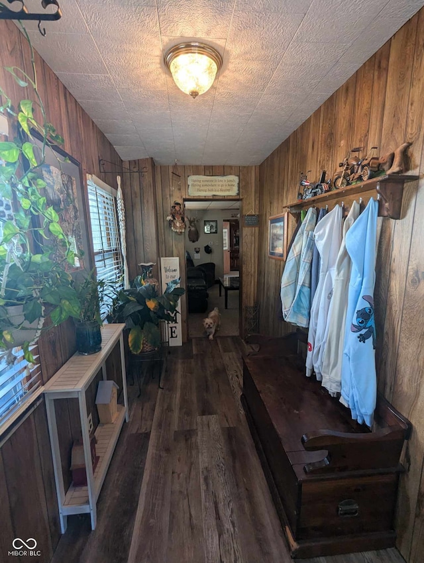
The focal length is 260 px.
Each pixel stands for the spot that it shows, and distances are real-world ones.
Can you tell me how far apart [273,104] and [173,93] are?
71cm

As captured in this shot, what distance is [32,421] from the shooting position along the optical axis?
3.80ft

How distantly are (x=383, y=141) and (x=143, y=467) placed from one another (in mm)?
2388

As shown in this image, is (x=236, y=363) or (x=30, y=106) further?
(x=236, y=363)

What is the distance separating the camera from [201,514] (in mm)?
1448

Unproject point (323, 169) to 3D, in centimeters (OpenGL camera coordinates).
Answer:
(80, 80, -188)

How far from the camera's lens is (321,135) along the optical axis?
190 centimetres

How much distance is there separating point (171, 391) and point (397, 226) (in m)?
2.34

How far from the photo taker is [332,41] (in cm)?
127

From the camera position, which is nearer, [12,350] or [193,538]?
[12,350]

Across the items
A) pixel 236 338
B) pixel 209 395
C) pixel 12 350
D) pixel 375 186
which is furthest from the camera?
pixel 236 338

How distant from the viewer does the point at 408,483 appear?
1.19m

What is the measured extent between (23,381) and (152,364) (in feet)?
7.10

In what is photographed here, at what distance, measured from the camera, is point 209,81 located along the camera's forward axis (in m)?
1.38

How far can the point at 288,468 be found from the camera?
50.3 inches

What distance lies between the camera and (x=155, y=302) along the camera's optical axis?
241cm

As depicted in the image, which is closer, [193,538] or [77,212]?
[193,538]

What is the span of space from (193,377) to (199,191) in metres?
2.35

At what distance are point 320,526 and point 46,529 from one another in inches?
50.8

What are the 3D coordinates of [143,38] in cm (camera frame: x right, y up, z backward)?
(-32, 115, -123)

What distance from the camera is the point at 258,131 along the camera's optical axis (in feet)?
7.76

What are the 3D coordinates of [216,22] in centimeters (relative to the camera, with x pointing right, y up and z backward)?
(2, 113, -115)

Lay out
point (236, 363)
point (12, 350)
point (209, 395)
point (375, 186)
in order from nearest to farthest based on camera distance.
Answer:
point (12, 350) < point (375, 186) < point (209, 395) < point (236, 363)
